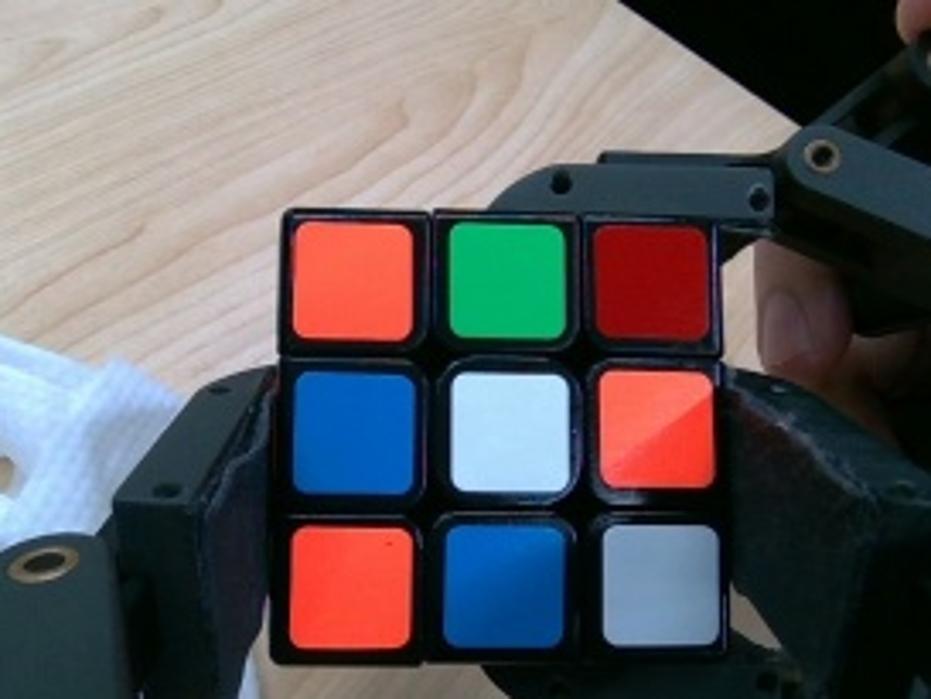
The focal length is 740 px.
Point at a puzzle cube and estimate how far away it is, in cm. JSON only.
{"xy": [506, 438], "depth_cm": 9.1}
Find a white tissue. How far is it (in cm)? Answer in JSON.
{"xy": [18, 468], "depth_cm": 19.0}
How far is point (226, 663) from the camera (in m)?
0.076
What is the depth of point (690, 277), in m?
0.095
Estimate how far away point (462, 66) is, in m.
0.348
